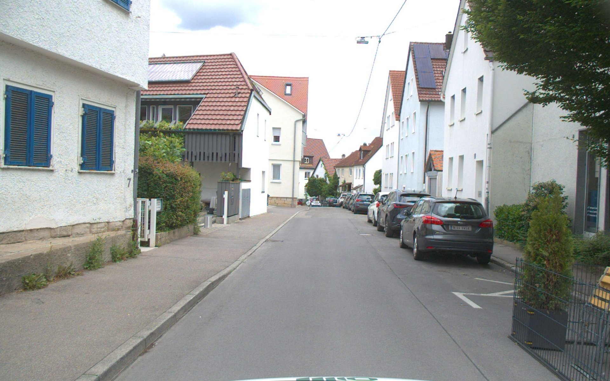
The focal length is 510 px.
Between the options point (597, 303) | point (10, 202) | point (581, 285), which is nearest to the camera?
point (597, 303)

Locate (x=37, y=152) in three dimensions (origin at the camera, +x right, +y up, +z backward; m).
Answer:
(-3.97, 0.48, -7.46)

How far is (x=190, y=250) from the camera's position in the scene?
1186cm

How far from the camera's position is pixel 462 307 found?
22.8 ft

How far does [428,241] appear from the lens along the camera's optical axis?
11515mm

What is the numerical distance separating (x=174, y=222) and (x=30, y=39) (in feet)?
21.5

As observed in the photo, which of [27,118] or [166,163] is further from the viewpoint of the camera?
[166,163]

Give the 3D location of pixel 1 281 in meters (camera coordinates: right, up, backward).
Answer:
(-3.56, -1.04, -5.92)

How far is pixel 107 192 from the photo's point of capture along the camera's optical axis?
9.32m

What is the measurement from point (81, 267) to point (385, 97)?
46324mm

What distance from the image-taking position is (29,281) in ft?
21.1

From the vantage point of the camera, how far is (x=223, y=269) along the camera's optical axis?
369 inches

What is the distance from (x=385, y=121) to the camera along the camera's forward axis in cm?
5387

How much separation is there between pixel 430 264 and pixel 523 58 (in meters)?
4.60

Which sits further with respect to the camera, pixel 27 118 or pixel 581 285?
pixel 27 118

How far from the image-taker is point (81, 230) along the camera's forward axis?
860 cm

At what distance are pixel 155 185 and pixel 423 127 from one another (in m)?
25.3

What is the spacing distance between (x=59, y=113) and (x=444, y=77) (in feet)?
57.1

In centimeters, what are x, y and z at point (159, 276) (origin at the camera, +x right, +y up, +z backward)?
(-234, -132, -796)

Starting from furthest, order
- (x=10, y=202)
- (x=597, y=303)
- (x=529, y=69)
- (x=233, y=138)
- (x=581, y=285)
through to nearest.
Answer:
(x=233, y=138), (x=529, y=69), (x=10, y=202), (x=581, y=285), (x=597, y=303)

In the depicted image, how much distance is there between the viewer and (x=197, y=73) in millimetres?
27147

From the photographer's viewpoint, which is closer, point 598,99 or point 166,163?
point 598,99

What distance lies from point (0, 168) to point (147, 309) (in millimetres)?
3002
